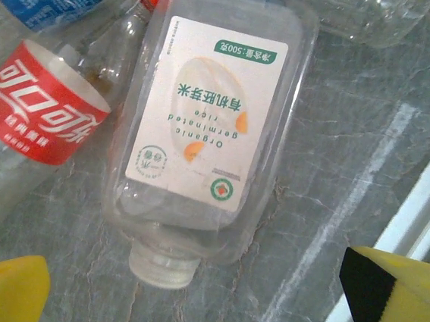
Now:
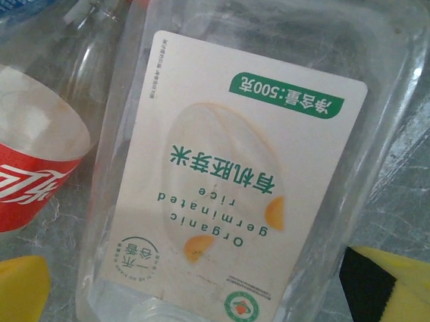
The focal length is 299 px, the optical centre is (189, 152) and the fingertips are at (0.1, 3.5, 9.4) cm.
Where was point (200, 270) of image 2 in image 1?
[194, 166]
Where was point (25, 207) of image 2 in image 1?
[68, 145]
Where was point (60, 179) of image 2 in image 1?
[93, 126]
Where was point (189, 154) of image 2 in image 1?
[189, 89]
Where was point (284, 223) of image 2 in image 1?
[247, 129]
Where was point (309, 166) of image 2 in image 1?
[260, 92]
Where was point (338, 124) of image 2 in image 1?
[274, 67]
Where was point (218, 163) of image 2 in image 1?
[207, 94]
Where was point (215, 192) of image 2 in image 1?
[204, 112]
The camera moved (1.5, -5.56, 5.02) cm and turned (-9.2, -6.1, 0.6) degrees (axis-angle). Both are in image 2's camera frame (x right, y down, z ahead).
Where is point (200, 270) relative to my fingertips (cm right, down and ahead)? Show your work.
Match in image 1: (194, 166)
Lens distortion: small
With the camera's turn undone = (194, 166) rotated by (9.2, 6.1, -0.6) degrees = (226, 117)
Disparity in y = 117 - 270 = -153 px
Pixels from centre = 117 - 152 = -35 px
Depth = (focal length * move down - pixels from centre * move ahead) / disparity = (299 * (-5.56) - (-35) * 5.02) / (-153) = (-1662.44 - (-175.7)) / (-153) = -1486.74 / (-153) = 9.7 cm
Right of the camera = (x - centre x) * depth / focal length = (200 - 189) * 9.7 / 299 = 0.4 cm
Down from the camera = (y - centre y) * depth / focal length = (270 - 152) * 9.7 / 299 = 3.8 cm
From the fingertips = (right, down, depth) - fingertips = (0.4, 3.8, 9.7) - (0.1, 3.5, 9.4) = (0.3, 0.3, 0.3) cm
Would closing now pinch that exact spot? yes
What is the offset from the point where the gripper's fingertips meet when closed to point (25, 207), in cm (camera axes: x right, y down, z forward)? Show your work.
Match in image 1: (68, 145)
Lens distortion: small
With the camera's turn undone = (68, 145) rotated by (9.2, 6.1, -0.6) degrees = (102, 99)
Disparity in y = 99 - 207 = -108 px
Pixels from centre = 99 - 152 = -53 px
Depth = (focal length * move down - pixels from centre * move ahead) / disparity = (299 * (-5.56) - (-53) * 5.02) / (-108) = (-1662.44 - (-266.06)) / (-108) = -1396.38 / (-108) = 12.9 cm
Right of the camera = (x - centre x) * depth / focal length = (25 - 189) * 12.9 / 299 = -7.1 cm
Down from the camera = (y - centre y) * depth / focal length = (207 - 152) * 12.9 / 299 = 2.4 cm
From the fingertips = (right, down, depth) - fingertips = (-7.1, 2.4, 12.9) - (0.1, 3.5, 9.4) = (-7.2, -1.1, 3.5) cm
Would closing now pinch that exact spot? no
